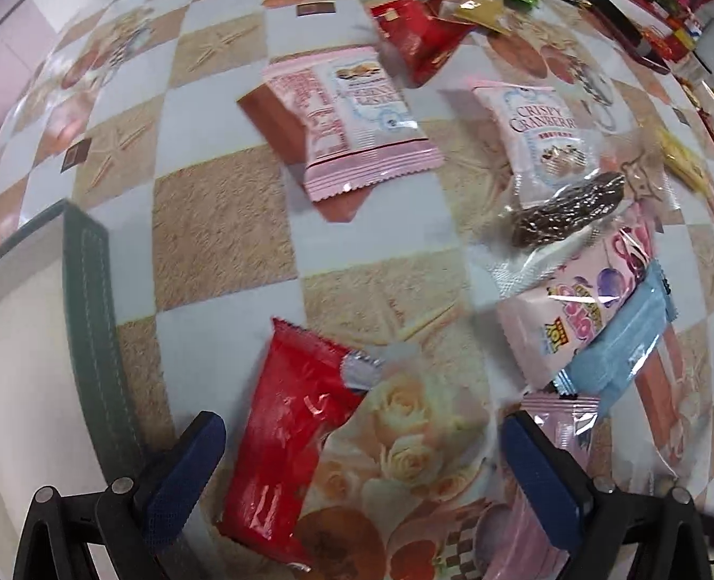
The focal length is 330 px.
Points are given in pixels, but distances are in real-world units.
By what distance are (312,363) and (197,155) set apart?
0.110 metres

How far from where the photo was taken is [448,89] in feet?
0.476

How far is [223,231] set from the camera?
125mm

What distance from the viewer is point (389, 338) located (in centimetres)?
11.8

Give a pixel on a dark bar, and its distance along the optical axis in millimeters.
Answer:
(568, 214), 113 millimeters

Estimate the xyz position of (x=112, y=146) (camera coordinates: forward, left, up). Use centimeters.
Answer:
(13.4, 13.7, 8.5)

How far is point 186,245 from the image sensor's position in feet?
0.405

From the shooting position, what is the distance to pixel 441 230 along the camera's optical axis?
0.418ft

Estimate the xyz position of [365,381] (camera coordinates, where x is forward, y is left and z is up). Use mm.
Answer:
(111, -3, -32)

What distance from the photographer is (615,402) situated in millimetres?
115

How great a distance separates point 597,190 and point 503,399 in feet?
0.333

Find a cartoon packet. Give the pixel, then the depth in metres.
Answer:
[578, 309], 0.107 metres

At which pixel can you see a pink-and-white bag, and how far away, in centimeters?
(354, 123), 11.7 centimeters

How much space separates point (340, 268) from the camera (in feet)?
0.404

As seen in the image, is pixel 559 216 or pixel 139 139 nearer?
pixel 559 216

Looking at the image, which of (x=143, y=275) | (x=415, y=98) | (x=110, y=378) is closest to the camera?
(x=110, y=378)

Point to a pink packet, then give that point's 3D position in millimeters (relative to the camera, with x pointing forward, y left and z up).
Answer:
(530,539), at (95, -75, -105)

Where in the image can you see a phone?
(621,27)

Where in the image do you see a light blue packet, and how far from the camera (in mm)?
(621, 352), 108 mm

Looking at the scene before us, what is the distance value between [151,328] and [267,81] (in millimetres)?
121

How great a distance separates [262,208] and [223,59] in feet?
0.374

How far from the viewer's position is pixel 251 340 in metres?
0.117

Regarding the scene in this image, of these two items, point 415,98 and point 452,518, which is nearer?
point 452,518
